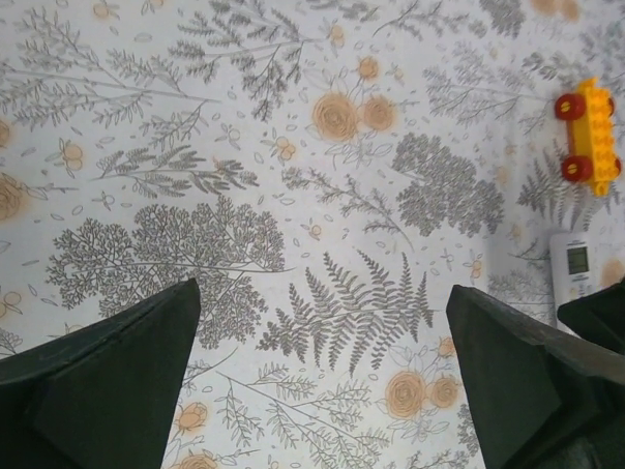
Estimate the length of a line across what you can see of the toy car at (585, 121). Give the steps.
Actual size ≈ 11.5 cm
Edges: (581, 82), (595, 194)
Apparent size = sqrt((595 - 581)^2 + (194 - 82)^2) = 113 px
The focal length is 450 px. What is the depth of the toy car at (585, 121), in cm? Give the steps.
Distance from the camera = focal length * actual size / apparent size = 450 * 11.5 / 113 = 45.8 cm
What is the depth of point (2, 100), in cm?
26.9
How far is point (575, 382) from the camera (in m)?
0.076
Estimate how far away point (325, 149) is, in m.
0.355
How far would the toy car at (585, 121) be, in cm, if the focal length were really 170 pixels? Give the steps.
Distance from the camera = focal length * actual size / apparent size = 170 * 11.5 / 113 = 17.3 cm
